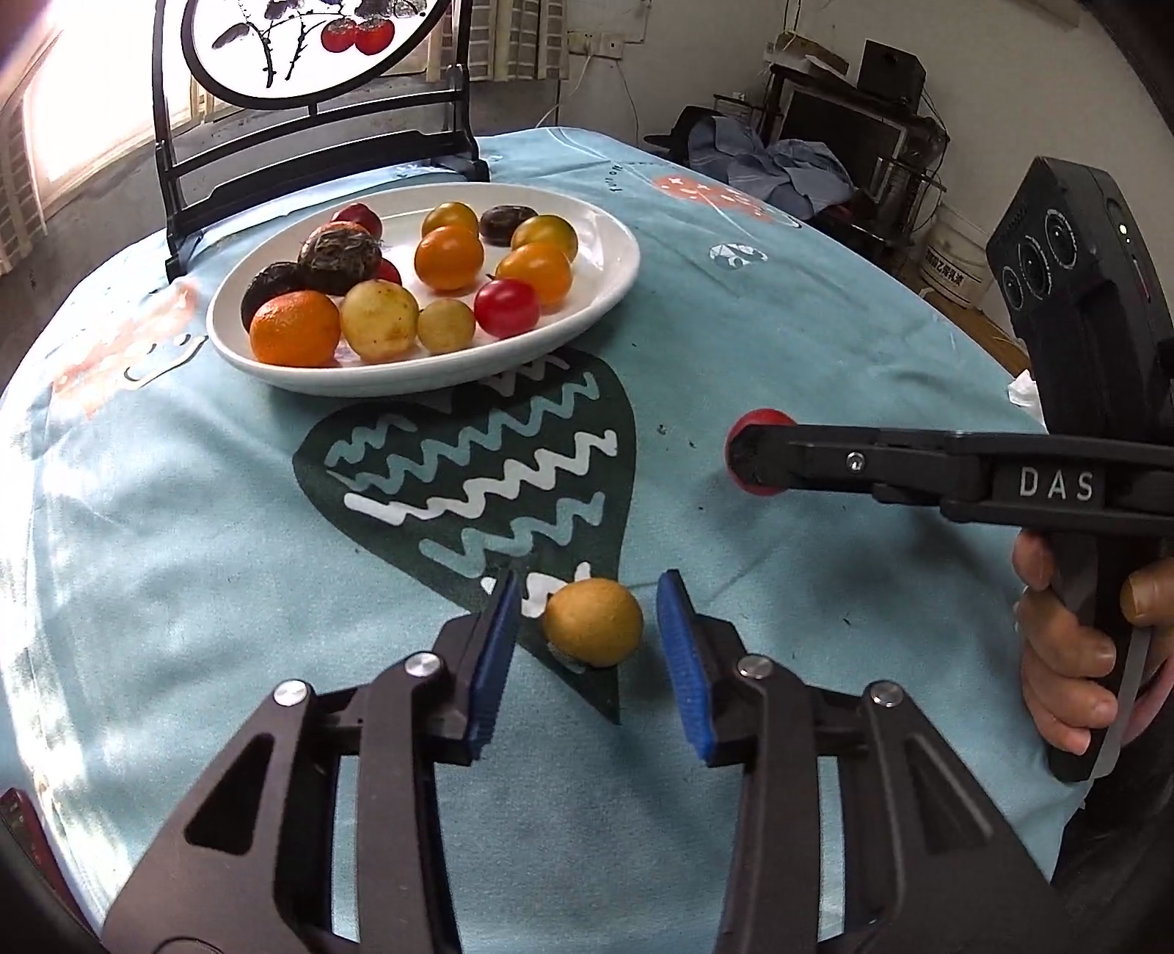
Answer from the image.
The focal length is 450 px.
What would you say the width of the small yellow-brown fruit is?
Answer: Around 28 millimetres, I'd say.
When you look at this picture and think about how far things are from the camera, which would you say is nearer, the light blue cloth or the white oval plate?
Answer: Going with the white oval plate.
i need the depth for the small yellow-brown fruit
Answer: Depth: 115 millimetres.
